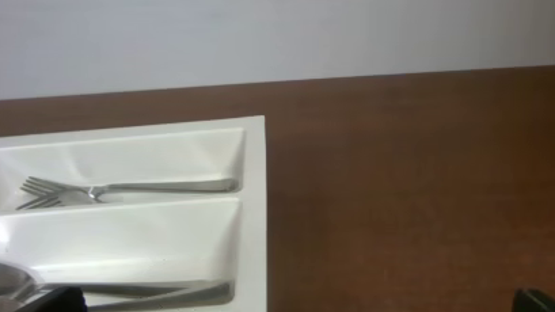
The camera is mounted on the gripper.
the surface at (x=301, y=49) camera distance ... 60 centimetres.
distance from camera to the surface at (x=513, y=152) ... 43 centimetres.
the surface at (x=234, y=71) distance from lens ... 61 centimetres.
